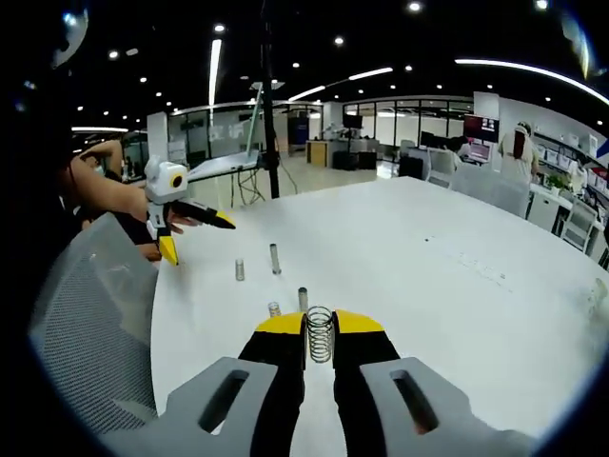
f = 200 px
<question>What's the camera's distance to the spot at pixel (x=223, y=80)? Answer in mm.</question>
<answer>3763 mm</answer>
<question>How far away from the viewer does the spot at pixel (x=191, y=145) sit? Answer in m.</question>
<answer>4.655 m</answer>
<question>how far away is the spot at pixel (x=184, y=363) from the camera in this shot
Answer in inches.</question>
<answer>6.7 in</answer>
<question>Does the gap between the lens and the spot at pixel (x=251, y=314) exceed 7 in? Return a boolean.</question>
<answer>True</answer>
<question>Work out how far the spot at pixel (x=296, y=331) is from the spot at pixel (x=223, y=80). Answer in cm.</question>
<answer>567.9 cm</answer>
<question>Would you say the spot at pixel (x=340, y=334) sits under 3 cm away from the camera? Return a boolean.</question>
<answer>False</answer>
